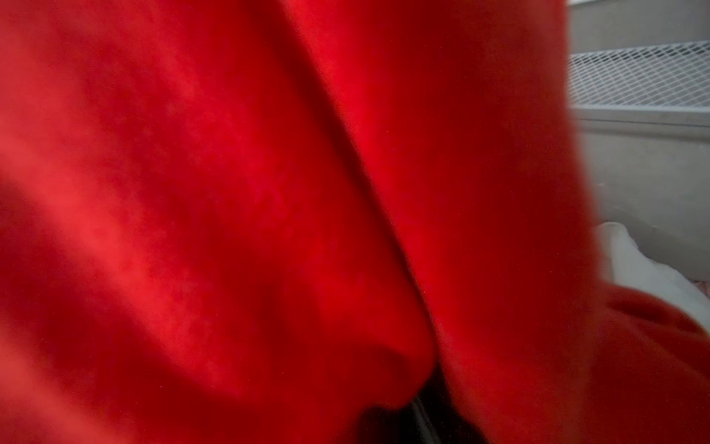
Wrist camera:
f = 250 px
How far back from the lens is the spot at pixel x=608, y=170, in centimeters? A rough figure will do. It's 32 centimeters away.
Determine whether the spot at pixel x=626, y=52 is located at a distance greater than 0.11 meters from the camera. Yep.
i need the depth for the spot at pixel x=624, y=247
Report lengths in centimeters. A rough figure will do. Roughly 28 centimeters from the viewpoint.
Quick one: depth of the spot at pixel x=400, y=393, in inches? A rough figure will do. Roughly 2 inches.
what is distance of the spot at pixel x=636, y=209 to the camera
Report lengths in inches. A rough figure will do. That's 13 inches.
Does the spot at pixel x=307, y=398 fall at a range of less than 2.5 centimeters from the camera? Nope.
